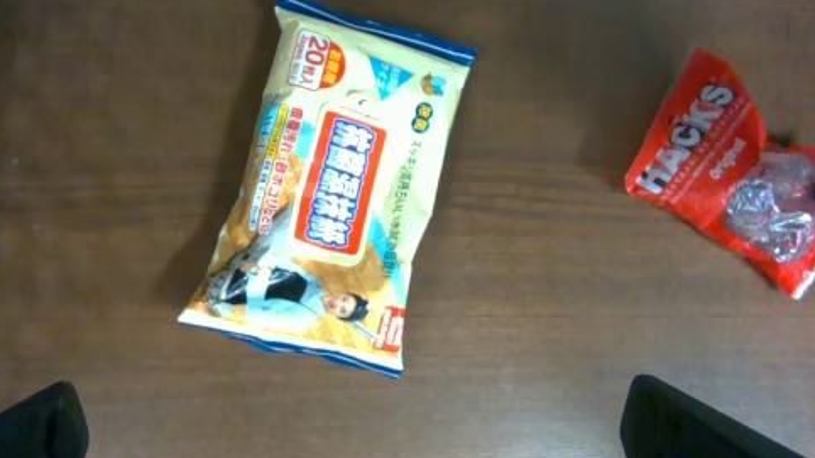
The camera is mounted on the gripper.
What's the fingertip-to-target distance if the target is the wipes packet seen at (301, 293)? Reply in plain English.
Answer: 228 mm from the fingertips.
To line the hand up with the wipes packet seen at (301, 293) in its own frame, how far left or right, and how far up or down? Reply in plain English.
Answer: Move 32 mm left and 108 mm down.
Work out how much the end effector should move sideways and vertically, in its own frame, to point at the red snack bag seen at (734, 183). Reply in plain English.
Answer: Shift 260 mm right and 71 mm down.
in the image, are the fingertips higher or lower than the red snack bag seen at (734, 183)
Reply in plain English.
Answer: In the image, the fingertips appear lower than the red snack bag seen at (734, 183).
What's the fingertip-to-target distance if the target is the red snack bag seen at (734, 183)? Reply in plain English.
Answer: 386 mm from the fingertips.
